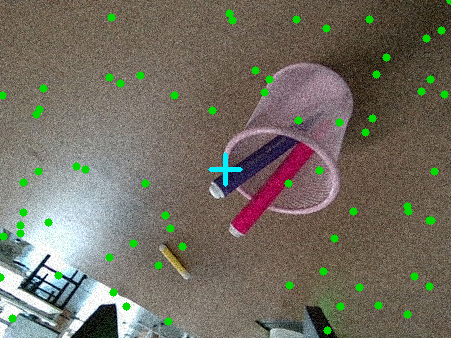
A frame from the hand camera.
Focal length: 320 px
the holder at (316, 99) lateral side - right
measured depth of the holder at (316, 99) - 24.8 cm
